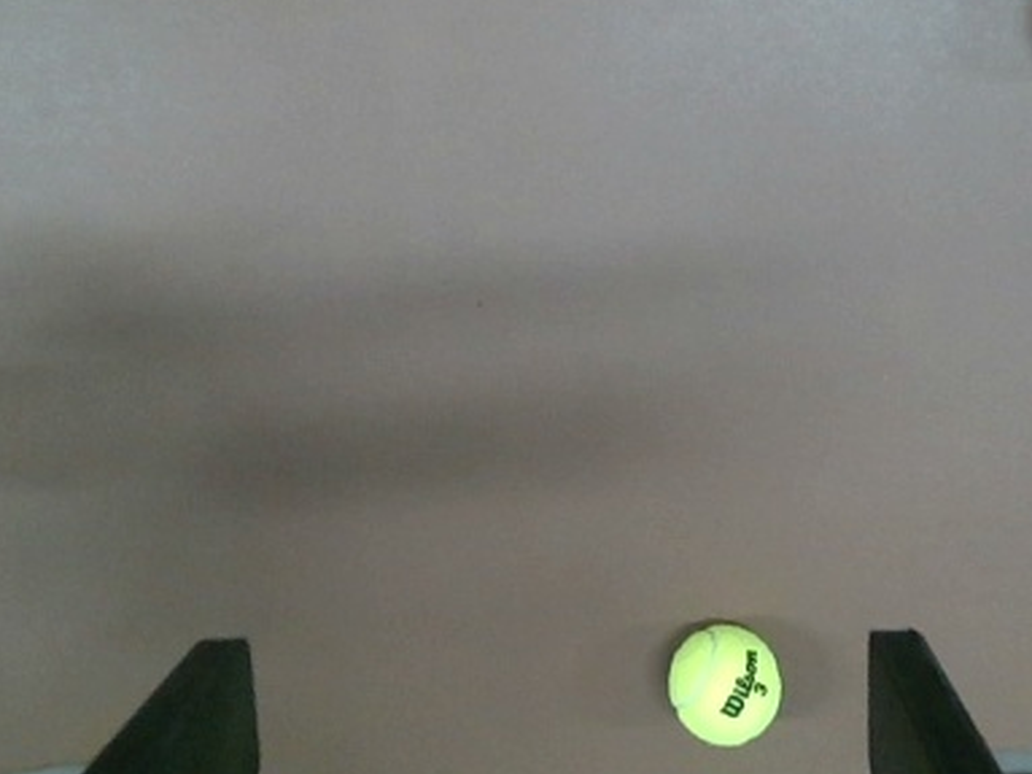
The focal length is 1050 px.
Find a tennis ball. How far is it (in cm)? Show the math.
Pixel: (723, 680)
Edges: (724, 624), (724, 745)
Size in the image = 745 − 624 = 121 px
Actual size ≈ 6.9 cm
Depth = focal length × actual size / size in the image = 1050 × 6.9 / 121 = 59.9 cm
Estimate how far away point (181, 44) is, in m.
0.634
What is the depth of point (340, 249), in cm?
64.8
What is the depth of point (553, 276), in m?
0.641
